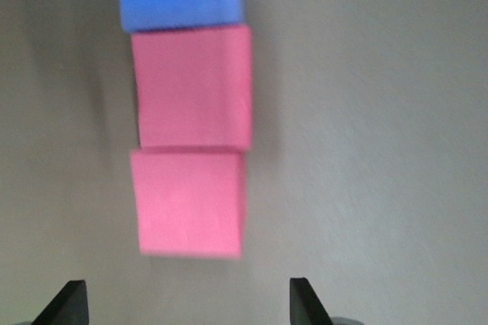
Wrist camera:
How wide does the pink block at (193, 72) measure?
Looks like 55 millimetres.
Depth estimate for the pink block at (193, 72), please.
About 164 millimetres from the camera.
